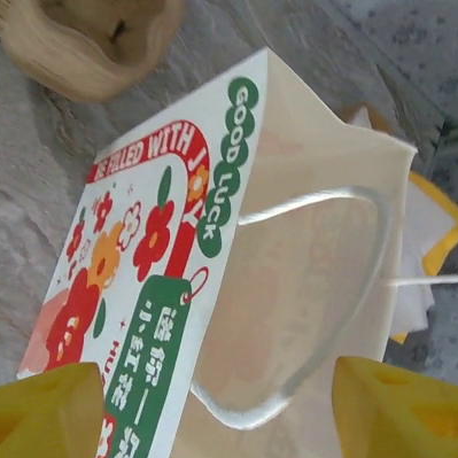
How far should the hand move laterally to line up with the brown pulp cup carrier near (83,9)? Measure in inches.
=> 3.8 to the left
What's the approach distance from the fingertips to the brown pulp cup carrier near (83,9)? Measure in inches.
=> 11.6
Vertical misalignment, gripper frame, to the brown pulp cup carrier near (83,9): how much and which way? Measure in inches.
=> 2.6 up
